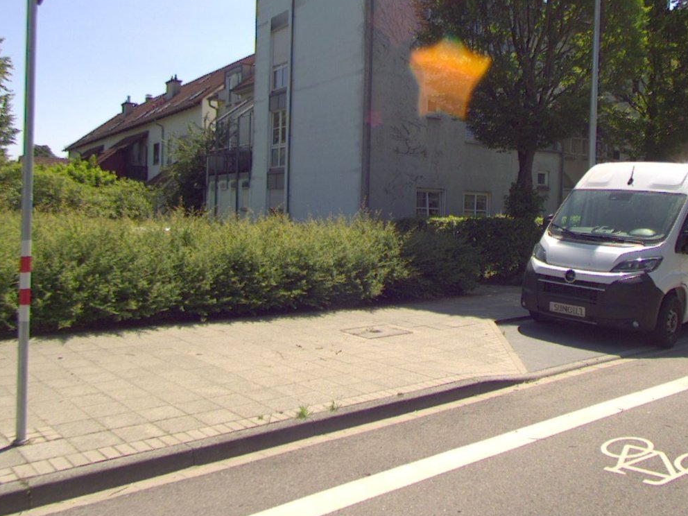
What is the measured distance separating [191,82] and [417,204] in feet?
113

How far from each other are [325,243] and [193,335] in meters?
3.51

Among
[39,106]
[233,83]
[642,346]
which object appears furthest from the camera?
[233,83]

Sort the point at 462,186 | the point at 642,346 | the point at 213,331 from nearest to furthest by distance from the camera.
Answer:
the point at 213,331 < the point at 642,346 < the point at 462,186

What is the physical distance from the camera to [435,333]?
861 cm

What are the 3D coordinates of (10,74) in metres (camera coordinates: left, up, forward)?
(9.99, 5.30, 20.38)

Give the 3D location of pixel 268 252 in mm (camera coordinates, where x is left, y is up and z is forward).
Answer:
(1086, 84, 9823)

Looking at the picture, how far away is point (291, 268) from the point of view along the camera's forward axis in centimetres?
985

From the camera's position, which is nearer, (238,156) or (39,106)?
(39,106)

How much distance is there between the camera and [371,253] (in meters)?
11.1

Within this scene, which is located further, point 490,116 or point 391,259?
point 490,116

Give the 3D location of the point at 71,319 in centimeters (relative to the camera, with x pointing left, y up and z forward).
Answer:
(310, -67, 784)

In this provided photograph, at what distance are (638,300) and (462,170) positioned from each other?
13577 mm

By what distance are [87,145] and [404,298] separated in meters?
57.7

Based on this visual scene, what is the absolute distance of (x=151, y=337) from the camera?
24.9 feet

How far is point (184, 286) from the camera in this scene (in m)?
8.80

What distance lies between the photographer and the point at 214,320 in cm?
879

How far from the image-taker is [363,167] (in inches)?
785

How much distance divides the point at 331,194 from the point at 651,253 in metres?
13.4

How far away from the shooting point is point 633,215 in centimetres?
1061

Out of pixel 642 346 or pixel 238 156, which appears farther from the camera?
pixel 238 156

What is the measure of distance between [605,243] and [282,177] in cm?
1639

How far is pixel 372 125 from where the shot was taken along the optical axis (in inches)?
786
